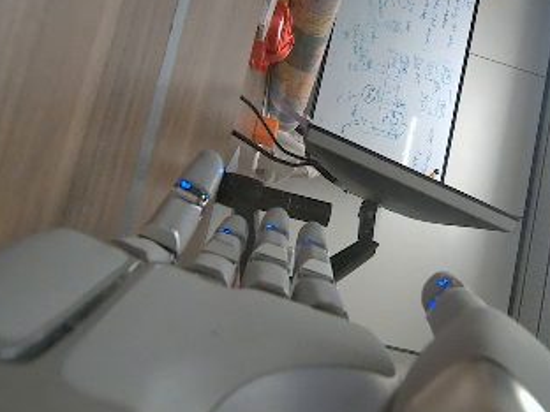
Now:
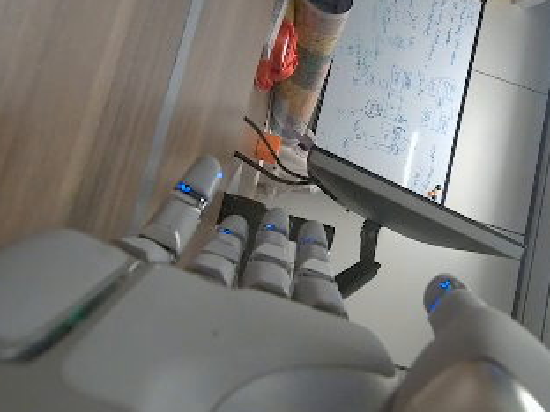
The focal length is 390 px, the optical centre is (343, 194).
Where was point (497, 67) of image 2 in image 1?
[494, 50]
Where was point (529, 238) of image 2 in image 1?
[528, 219]
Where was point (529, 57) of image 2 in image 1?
[527, 39]
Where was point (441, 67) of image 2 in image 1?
[438, 51]
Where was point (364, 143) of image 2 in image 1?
[362, 129]
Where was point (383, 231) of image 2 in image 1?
[381, 211]
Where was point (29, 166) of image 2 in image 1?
[38, 112]
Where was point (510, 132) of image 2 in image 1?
[508, 116]
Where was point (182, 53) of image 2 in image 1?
[178, 21]
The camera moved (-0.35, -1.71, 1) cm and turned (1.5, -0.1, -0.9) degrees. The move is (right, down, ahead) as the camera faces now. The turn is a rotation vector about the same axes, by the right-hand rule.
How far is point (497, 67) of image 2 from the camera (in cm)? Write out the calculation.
Same point in image 1: (494, 50)
Lens distortion: small, but non-square pixels can throw off triangulation
Estimated depth: about 237.4 cm
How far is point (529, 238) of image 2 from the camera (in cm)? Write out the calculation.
Same point in image 1: (528, 219)
Lens distortion: small
Corrected for the turn = (528, 219) rotated by (-1.5, 0.1, 0.9) degrees = (529, 232)
Parallax in y = 232 - 238 = -6 px, too small to triangulate
Estimated depth: about 228.0 cm
